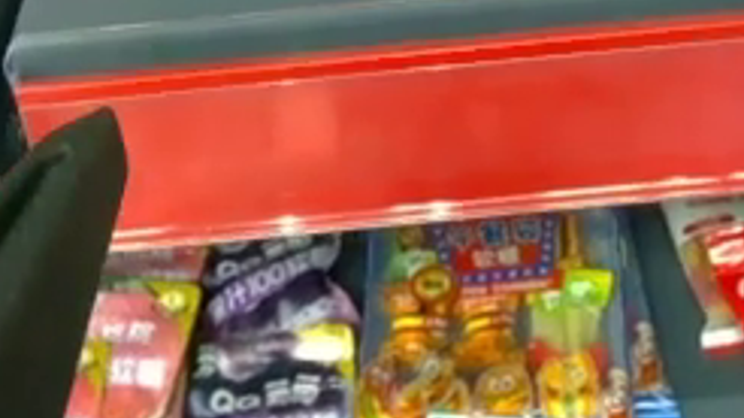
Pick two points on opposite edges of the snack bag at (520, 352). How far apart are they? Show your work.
Physical span ≈ 14.6 cm
Opposite edges: (366, 345), (626, 358)
Apparent span = √((626 - 366)² + (358 - 345)²) = 260 px
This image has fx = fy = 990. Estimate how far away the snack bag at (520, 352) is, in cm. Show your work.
Depth = focal length · physical span / apparent span = 990 · 14.6 / 260 = 55.6 cm
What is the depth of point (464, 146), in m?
0.21
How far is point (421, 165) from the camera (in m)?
0.21
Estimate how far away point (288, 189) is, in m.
0.21
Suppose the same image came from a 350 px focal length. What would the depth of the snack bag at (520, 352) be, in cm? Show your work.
Depth = focal length · physical span / apparent span = 350 · 14.6 / 260 = 19.7 cm
